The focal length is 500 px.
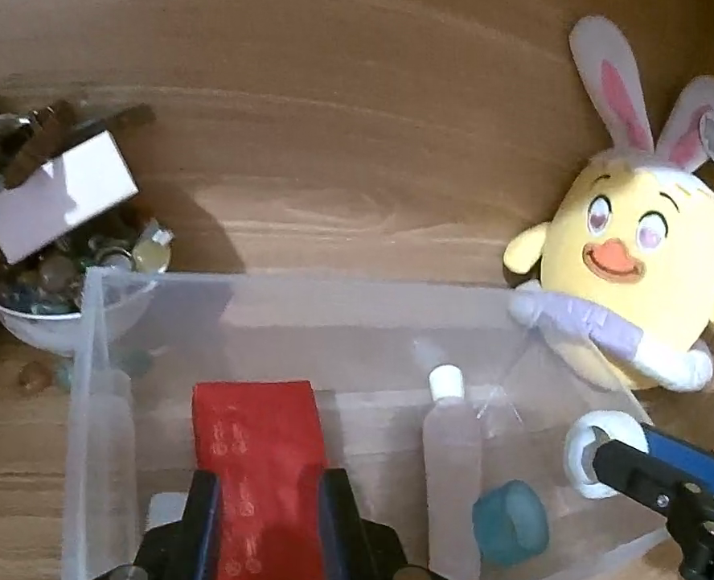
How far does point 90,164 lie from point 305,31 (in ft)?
0.486

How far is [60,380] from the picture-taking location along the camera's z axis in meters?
0.220

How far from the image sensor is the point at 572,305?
0.312 metres

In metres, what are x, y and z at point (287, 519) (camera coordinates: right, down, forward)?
(-0.026, 0.092, 0.182)

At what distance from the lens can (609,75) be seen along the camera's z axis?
1.035 ft

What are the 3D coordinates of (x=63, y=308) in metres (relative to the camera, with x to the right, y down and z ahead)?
(-0.132, 0.005, 0.196)

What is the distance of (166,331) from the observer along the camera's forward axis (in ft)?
0.690

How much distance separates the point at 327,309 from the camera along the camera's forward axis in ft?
0.773

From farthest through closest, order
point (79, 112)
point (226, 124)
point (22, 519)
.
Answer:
point (226, 124) > point (79, 112) > point (22, 519)

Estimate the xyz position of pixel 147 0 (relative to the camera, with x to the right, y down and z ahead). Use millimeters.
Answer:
(-104, -164, 220)

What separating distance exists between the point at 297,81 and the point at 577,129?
237mm

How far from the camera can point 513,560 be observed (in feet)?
0.658

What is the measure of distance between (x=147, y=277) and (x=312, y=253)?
17.1cm

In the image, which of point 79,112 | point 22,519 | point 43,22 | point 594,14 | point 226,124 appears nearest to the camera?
point 22,519

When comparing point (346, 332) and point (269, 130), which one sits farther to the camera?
point (269, 130)

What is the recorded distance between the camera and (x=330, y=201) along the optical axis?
33.7cm

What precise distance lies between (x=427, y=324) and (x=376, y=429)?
63mm

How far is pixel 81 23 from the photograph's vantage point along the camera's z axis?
8.35 inches

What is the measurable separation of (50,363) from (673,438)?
31.4 cm

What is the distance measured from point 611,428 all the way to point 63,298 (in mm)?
252

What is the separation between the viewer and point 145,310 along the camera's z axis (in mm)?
200

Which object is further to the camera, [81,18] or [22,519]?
[81,18]

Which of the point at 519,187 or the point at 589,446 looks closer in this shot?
the point at 589,446
